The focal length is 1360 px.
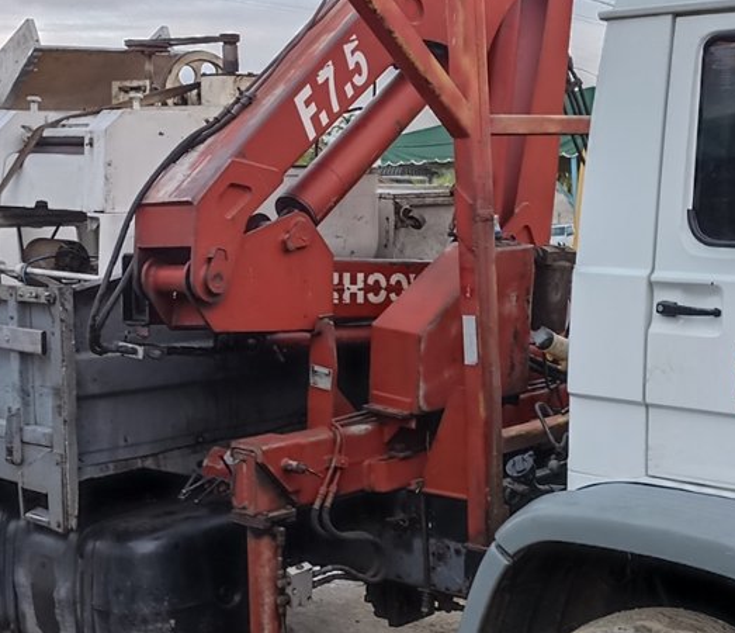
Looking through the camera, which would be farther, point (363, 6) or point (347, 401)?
point (347, 401)

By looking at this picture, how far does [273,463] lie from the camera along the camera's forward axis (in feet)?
12.6

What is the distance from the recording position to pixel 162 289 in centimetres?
397

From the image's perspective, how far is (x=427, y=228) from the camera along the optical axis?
5739mm

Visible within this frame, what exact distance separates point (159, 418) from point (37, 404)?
388 mm

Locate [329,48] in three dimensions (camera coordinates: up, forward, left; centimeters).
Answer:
(79, 406, 11)

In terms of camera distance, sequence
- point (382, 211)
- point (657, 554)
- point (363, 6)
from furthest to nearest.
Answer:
1. point (382, 211)
2. point (363, 6)
3. point (657, 554)

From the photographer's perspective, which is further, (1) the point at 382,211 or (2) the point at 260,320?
(1) the point at 382,211

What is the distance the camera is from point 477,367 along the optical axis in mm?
3580

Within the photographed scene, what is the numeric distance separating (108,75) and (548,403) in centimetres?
434

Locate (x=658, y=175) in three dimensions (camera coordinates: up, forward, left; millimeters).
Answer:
(314, 2969, -643)

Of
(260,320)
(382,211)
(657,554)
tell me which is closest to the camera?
(657,554)

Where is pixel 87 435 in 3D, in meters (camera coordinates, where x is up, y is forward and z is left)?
(-0.36, 4.19, 0.83)

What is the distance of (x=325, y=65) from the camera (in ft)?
13.3

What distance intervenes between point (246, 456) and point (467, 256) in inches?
34.3

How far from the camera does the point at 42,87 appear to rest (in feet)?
23.8

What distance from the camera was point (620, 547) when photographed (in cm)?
286

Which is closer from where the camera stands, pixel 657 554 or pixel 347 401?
pixel 657 554

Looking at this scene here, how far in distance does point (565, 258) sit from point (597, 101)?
871 millimetres

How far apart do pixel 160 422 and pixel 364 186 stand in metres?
1.47

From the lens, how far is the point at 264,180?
3.98 meters

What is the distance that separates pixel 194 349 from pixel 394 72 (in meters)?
1.10

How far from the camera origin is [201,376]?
14.8 feet
